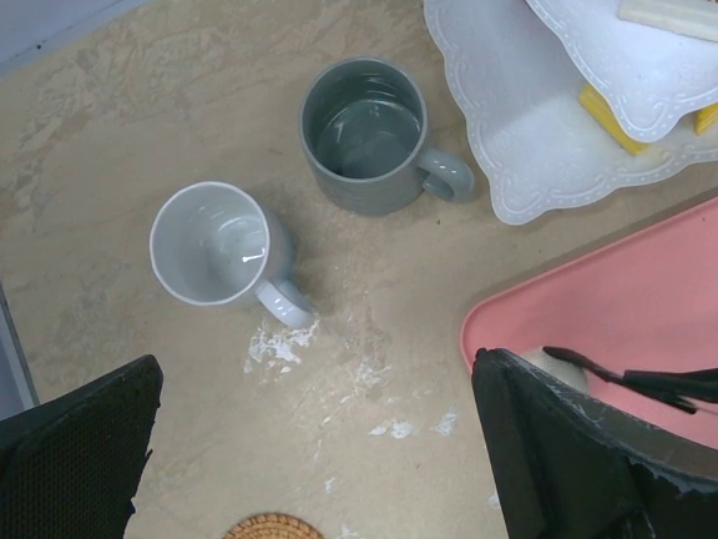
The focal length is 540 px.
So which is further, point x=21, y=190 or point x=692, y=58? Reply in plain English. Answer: Point x=21, y=190 lies farther out.
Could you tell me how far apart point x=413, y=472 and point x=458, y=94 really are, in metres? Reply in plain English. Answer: Around 0.30 m.
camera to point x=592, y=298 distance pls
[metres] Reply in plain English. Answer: That's 0.42 m.
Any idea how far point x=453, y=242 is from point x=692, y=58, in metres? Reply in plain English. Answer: It comes to 0.20 m.
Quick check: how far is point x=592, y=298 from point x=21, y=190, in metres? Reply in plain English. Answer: Around 0.51 m, point to point.
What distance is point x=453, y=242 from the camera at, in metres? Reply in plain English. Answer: Its depth is about 0.44 m.
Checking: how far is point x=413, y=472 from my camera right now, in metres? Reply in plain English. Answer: Looks like 0.42 m.
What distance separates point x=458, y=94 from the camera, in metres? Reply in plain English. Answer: The depth is 0.42 m.
